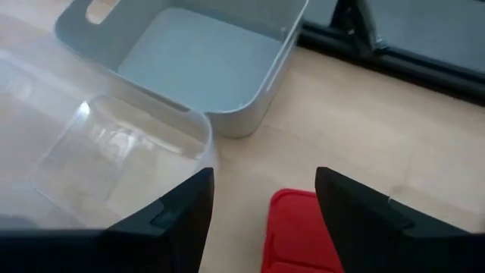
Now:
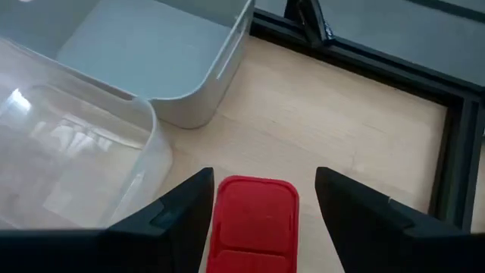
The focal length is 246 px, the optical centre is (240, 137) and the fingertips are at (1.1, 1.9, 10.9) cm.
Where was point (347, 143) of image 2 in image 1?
[399, 157]
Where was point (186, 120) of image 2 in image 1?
[235, 130]
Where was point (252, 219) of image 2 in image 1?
[305, 233]
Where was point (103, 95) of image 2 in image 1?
[160, 106]
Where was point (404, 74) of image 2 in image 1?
[466, 83]
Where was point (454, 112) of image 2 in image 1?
out of view
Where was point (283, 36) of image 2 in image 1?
[331, 47]
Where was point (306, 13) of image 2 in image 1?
[356, 23]
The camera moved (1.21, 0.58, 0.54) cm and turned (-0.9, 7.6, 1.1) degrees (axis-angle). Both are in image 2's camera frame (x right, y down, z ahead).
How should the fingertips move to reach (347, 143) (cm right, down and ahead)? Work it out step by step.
Match in image 1: (399, 157)
Lens distortion: small
Corrected for the turn = (399, 157) rotated by (0.9, -7.6, -1.1) degrees = (356, 149)
Disparity in x = 356 - 347 = 9 px, too small to triangulate
Depth ~ 23.2 cm
Right of the camera = (x - centre x) * depth / focal length = (347 - 240) * 23.2 / 246 = 10.1 cm
Down from the camera = (y - centre y) * depth / focal length = (143 - 137) * 23.2 / 246 = 0.6 cm
From the fingertips = (right, down, depth) - fingertips = (10.1, 0.6, 23.2) - (1.1, 1.9, 10.9) = (9.0, -1.3, 12.3) cm
Is that point where the fingertips would close? no
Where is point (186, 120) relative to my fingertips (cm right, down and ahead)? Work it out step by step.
Match in image 1: (235, 130)
Lens distortion: small
Corrected for the turn = (235, 130) rotated by (0.9, -7.6, -1.1) degrees = (202, 126)
Disparity in x = 202 - 186 = 16 px
Pixels from centre = 202 - 240 = -38 px
Depth = (focal length * move right - pixels from centre * move ahead) / disparity = (246 * 1.21 - (-38) * 0.54) / 16 = (297.66 - (-20.52)) / 16 = 318.18 / 16 = 19.9 cm
Right of the camera = (x - centre x) * depth / focal length = (186 - 240) * 19.9 / 246 = -4.4 cm
Down from the camera = (y - centre y) * depth / focal length = (120 - 137) * 19.9 / 246 = -1.4 cm
From the fingertips = (right, down, depth) - fingertips = (-4.4, -1.4, 19.9) - (1.1, 1.9, 10.9) = (-5.5, -3.3, 9.0) cm
Is that point where the fingertips would close? no
